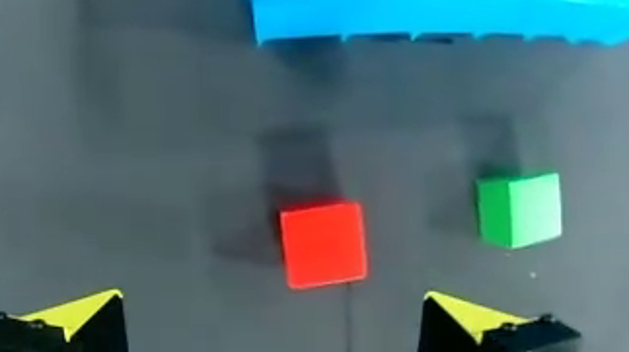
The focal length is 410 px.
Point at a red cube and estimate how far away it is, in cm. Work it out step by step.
Position in the image: (324, 244)
Edges: (281, 250), (364, 239)
Apparent size = sqrt((364 - 281)^2 + (250 - 239)^2) = 84 px
Real size: about 3.1 cm
Depth = focal length * real size / apparent size = 410 * 3.1 / 84 = 15.1 cm
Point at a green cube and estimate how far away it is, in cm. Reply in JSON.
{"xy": [518, 209], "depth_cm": 14.7}
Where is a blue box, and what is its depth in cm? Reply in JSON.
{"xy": [446, 6], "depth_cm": 13.6}
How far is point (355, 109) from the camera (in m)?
0.177
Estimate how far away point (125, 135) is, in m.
0.175
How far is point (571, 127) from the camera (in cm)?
17.9
